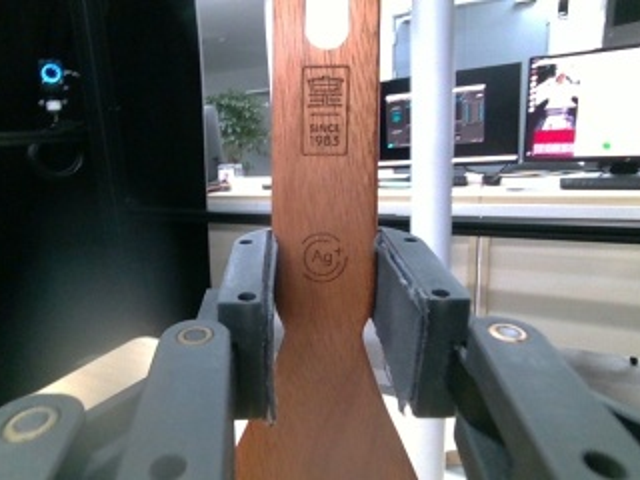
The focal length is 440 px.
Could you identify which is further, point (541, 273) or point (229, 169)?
point (229, 169)

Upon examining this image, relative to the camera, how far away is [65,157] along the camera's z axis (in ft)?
4.62

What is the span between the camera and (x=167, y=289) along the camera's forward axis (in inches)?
59.72

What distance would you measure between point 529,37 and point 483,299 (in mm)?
3336

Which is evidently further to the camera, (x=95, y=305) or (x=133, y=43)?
(x=95, y=305)

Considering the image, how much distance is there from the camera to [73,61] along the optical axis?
138.6 centimetres

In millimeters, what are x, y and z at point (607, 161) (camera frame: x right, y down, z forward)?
(972, -269, 1555)

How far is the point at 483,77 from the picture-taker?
1.66 metres

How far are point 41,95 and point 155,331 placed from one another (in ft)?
2.95

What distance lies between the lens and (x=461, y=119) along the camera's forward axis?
172.8 centimetres

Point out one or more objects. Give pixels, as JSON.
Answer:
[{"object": "white pole", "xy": [431, 121]}]

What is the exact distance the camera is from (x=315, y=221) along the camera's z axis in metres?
0.10

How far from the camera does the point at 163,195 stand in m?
1.45

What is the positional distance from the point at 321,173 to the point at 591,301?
153.9 centimetres

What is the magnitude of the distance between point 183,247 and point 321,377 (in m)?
1.44

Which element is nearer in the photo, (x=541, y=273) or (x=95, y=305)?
(x=541, y=273)

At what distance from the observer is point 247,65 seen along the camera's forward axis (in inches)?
191.74

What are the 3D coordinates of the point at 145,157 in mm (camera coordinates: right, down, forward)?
(-603, -286, 1447)
